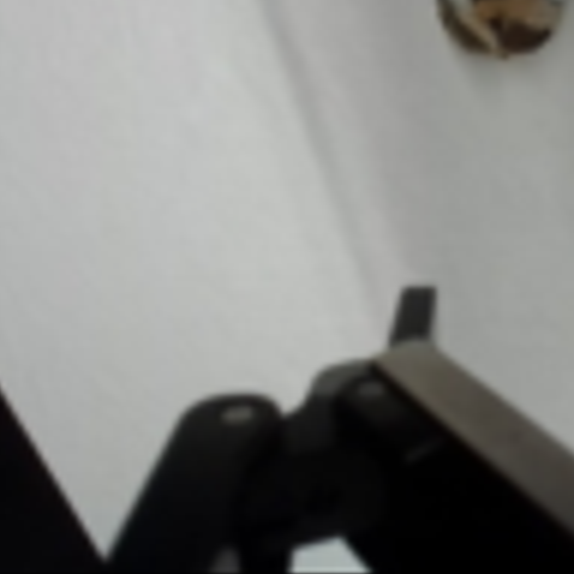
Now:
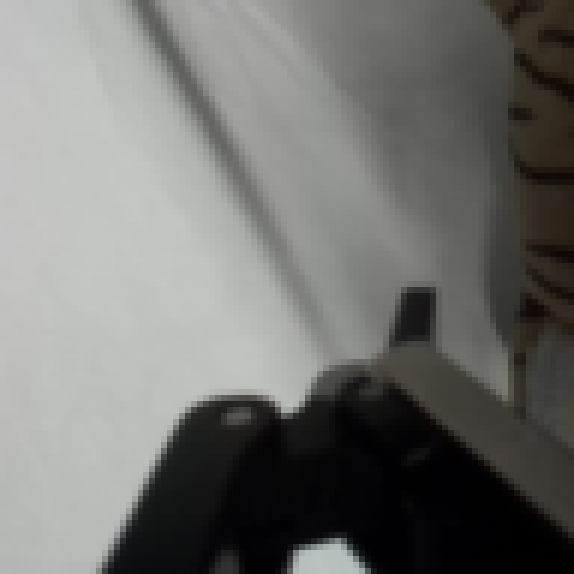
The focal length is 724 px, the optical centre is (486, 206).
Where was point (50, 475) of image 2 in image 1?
[137, 43]
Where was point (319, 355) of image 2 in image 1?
out of view
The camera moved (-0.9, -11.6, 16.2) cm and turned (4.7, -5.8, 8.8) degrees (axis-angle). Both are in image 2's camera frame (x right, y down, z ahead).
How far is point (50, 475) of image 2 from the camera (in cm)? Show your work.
In image 1: (137, 43)
Lens distortion: small
Without the rotation = (137, 43) rotated by (-4.7, 5.8, -8.8) degrees = (212, 156)
Disparity in y = 156 - 475 = -319 px
Pixels from centre = 156 - 206 = -50 px
Depth = (focal length · move down - pixels from centre · move ahead) / disparity = (724 · (-11.6) - (-50) · 16.2) / (-319) = (-8398.4 - (-810)) / (-319) = -7588.4 / (-319) = 23.8 cm
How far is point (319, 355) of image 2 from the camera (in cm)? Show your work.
In image 1: out of view, so can't triangulate
Estimated depth ≈ 21.4 cm
